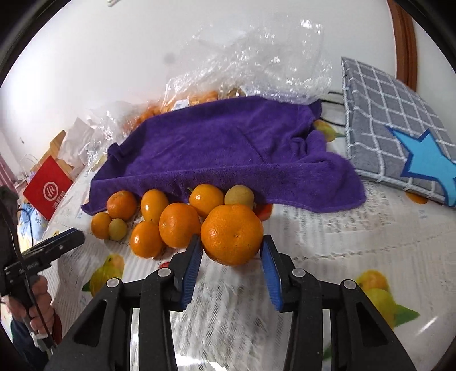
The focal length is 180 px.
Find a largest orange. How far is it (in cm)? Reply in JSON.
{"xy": [232, 234], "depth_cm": 10.2}
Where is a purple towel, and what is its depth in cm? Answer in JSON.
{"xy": [228, 148], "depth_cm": 23.4}
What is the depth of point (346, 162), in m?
0.13
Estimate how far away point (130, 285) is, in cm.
6.6
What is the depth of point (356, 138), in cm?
16.9
